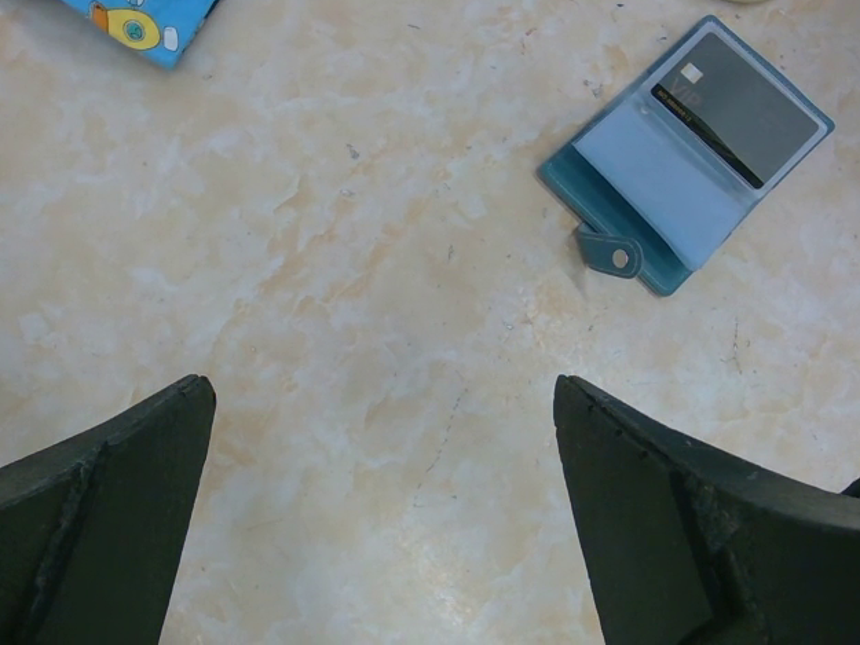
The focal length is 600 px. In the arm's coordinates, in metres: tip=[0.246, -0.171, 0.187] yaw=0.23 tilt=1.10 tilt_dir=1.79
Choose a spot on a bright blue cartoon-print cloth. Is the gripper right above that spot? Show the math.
Bright blue cartoon-print cloth: at (150, 15)
Going straight down, the gripper lands at: (377, 424)
Error right in the image ≈ -0.126 m
Error up in the image ≈ 0.221 m
Image right, in the arm's axes = (cos(yaw), sin(yaw)) = (cos(0.23), sin(0.23)) = (0.974, 0.228)
Image up, in the arm's axes = (-sin(yaw), cos(yaw)) = (-0.228, 0.974)
Move = error right × image right + error up × image up = -0.126 × (0.974, 0.228) + 0.221 × (-0.228, 0.974) = (-0.173, 0.187) m
Target = tip + move = (0.246, -0.171) + (-0.173, 0.187) = (0.073, 0.016) m
Length of the move = √((-0.173)² + 0.187²) = 0.255 m
Lined up (within 0.02 m)? 0.255 ≥ 0.02, so no
